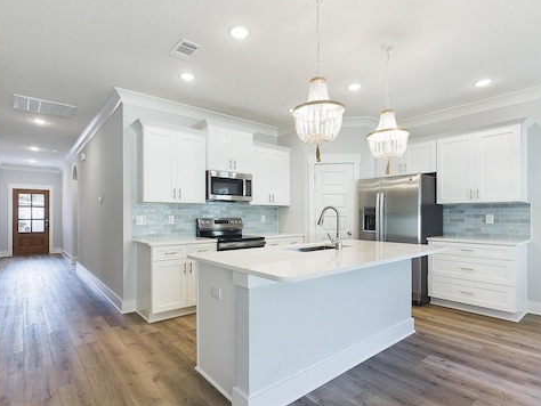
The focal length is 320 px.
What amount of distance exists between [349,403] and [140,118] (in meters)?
3.82

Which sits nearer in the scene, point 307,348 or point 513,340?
point 307,348

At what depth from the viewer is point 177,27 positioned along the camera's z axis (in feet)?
8.40

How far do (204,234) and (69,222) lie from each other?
567 centimetres

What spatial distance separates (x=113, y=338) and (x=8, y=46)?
2902 millimetres

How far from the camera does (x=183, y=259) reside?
380 cm

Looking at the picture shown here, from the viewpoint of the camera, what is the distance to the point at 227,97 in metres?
4.19

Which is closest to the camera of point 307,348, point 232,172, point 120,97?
point 307,348

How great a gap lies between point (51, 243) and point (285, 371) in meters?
10.3

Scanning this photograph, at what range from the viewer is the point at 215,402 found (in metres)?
2.10

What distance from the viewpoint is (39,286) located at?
5293 millimetres

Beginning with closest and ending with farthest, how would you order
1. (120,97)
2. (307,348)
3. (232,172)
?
1. (307,348)
2. (120,97)
3. (232,172)

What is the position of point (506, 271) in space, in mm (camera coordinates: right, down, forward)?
(2691, 786, 3775)

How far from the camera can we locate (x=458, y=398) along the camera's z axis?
7.27 ft

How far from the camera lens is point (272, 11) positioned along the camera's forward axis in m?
2.36

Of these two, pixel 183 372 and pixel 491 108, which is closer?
pixel 183 372

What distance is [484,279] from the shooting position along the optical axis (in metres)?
3.93

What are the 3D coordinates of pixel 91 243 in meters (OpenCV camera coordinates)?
(-3.10, 0.70, 5.45)

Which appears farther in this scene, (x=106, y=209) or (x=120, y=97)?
(x=106, y=209)

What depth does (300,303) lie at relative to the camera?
88.8 inches

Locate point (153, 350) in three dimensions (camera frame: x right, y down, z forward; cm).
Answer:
(-107, 134, 289)

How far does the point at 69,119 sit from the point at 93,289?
2782 mm

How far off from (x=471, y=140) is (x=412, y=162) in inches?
32.2
